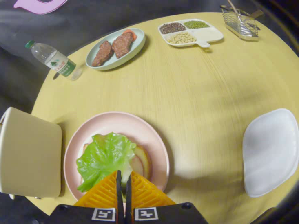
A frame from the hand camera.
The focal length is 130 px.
1. The pink plate at (146, 131): less than 41cm from camera? Return a boolean.
true
2. what depth is the yellow table at (208, 90) at
Round it.
23cm
3. distance the yellow table at (208, 90) and pixel (97, 58)
Round it.
33cm
